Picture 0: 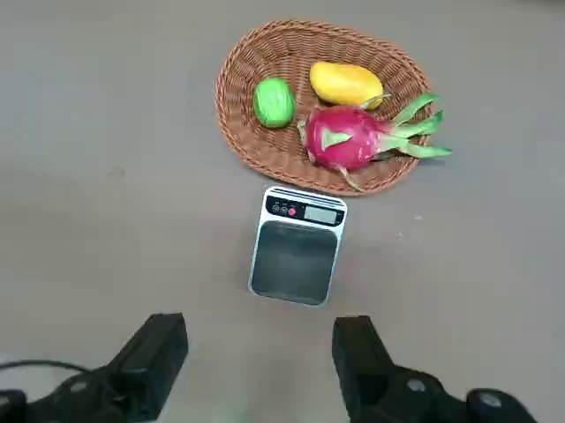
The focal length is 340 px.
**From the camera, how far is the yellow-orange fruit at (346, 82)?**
around 52.4 cm

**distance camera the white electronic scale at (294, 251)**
around 61.2 cm

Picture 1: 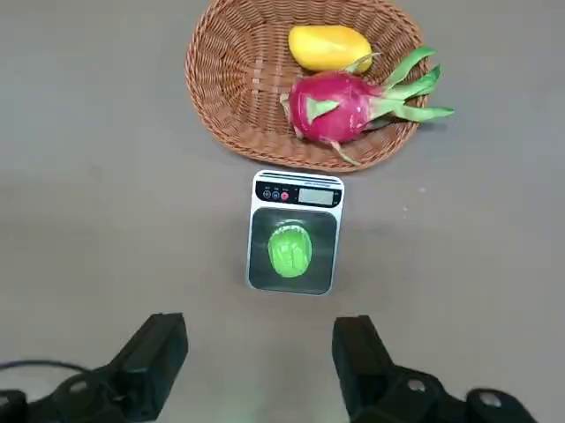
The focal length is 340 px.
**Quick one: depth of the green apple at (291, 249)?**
around 49.3 cm

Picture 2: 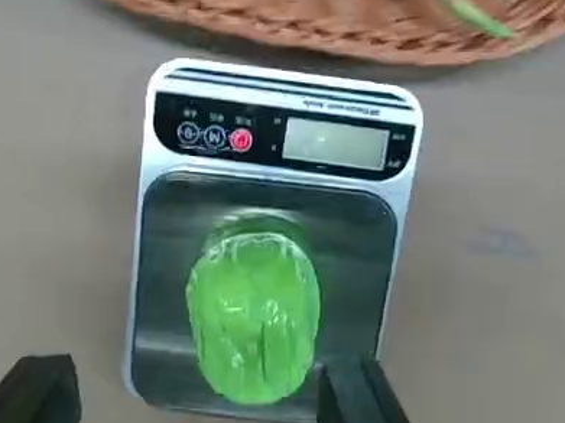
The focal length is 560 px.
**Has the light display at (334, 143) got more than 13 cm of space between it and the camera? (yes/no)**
yes

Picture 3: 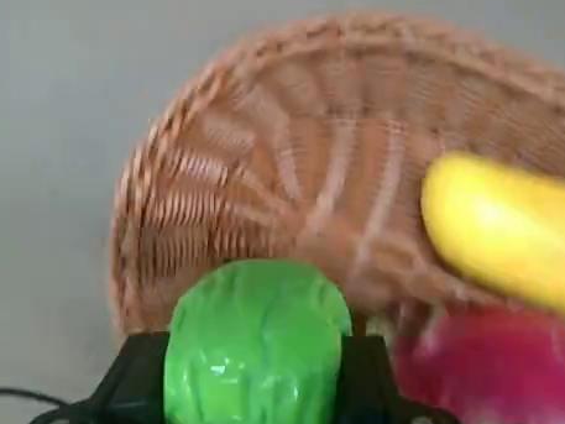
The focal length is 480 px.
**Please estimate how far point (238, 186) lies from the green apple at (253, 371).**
around 18.1 cm

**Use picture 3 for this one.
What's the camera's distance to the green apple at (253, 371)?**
around 11.2 cm

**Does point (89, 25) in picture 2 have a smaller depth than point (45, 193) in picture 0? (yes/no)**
yes

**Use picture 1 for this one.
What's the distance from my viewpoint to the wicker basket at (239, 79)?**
around 53.7 cm

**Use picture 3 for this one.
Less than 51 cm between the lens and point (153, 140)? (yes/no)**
yes

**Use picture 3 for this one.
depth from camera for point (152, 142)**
around 22.5 cm

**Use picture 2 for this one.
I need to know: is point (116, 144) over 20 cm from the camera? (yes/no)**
yes

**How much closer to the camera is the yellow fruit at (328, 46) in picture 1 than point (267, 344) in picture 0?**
19.5 cm

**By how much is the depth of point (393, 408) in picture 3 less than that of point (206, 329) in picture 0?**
56.0 cm

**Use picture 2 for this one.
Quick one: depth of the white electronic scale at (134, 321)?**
around 31.7 cm

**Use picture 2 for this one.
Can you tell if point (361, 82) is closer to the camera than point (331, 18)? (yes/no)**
no

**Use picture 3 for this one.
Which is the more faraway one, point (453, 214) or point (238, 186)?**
point (238, 186)

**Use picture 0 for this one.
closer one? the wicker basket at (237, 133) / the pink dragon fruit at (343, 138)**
the pink dragon fruit

